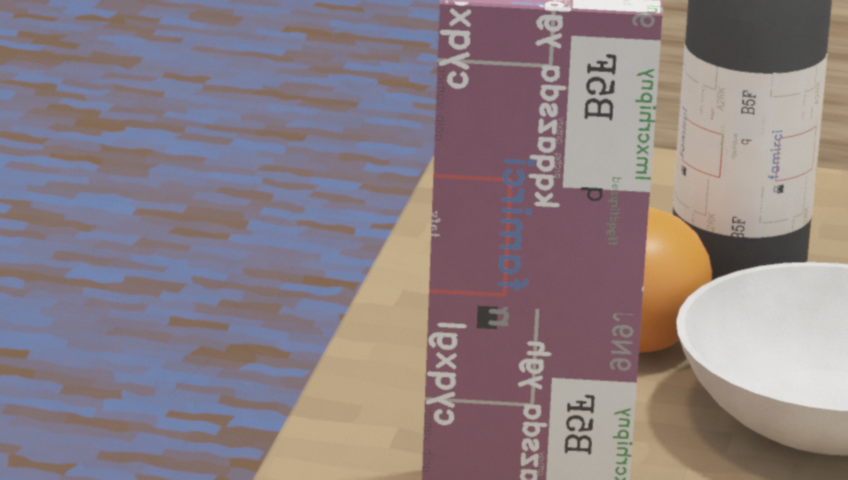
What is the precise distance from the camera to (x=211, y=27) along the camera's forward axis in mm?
4032

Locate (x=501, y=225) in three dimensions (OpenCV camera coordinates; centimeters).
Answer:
(2.7, -0.5, 112.2)

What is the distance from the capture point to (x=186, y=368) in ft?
10.521

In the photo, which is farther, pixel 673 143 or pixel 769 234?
pixel 673 143

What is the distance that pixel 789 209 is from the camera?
53.44 inches

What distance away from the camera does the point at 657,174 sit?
1.510 meters

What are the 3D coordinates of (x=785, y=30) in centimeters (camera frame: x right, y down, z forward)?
(14.9, -8.6, 131.8)

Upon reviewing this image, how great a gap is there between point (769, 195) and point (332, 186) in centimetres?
227.6

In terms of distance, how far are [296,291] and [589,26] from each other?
229.4 centimetres

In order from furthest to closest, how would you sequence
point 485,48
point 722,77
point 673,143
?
1. point 673,143
2. point 722,77
3. point 485,48

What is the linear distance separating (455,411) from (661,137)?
58.1 centimetres

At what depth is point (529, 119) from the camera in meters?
1.104

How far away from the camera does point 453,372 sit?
45.21 inches

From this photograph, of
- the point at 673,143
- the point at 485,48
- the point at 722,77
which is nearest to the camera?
the point at 485,48

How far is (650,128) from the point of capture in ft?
3.619

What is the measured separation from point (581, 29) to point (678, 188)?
11.54 inches

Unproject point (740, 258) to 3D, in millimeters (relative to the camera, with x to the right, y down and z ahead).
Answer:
(135, 8, 1362)

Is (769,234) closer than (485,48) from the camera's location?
No

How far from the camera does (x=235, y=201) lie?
356.7 centimetres

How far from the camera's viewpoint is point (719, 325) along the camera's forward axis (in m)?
1.317

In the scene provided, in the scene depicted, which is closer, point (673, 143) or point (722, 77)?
point (722, 77)

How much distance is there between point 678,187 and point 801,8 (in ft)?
0.334

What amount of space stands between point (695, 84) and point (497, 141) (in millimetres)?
253
